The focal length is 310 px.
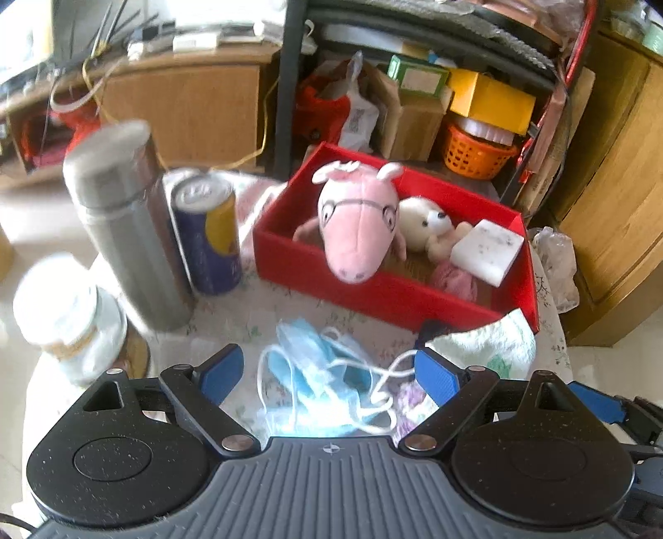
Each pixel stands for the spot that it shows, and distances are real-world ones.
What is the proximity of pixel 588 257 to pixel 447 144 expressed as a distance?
0.48m

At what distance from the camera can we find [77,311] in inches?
5.40

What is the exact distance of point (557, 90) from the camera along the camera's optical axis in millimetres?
404

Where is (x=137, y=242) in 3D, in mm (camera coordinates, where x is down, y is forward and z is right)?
(-25, 177, -129)

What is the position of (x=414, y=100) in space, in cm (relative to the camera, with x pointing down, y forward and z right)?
(-41.2, 61.0, 19.2)

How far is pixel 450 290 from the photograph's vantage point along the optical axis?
0.29 meters

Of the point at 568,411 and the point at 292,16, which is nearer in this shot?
the point at 568,411

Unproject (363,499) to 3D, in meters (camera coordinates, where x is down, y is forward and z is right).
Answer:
(0.038, 0.044, 0.006)

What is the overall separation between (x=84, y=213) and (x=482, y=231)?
362 mm

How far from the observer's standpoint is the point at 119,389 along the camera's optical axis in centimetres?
7.2

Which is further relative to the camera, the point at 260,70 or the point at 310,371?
the point at 260,70

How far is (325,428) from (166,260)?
0.17 metres

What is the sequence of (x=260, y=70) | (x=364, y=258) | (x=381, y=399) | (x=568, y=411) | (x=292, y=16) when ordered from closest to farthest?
1. (x=568, y=411)
2. (x=381, y=399)
3. (x=364, y=258)
4. (x=292, y=16)
5. (x=260, y=70)

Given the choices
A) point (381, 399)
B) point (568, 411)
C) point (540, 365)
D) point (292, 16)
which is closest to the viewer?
point (568, 411)

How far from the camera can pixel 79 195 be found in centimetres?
12.9

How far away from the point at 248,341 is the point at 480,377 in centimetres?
22.4

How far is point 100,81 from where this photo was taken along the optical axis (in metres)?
0.41

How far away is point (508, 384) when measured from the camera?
3.32 inches

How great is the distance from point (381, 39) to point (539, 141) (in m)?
0.54

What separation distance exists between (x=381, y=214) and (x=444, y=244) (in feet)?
0.42

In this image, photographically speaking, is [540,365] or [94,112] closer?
[540,365]

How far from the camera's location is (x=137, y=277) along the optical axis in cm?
20.1

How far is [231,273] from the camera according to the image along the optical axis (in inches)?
11.07
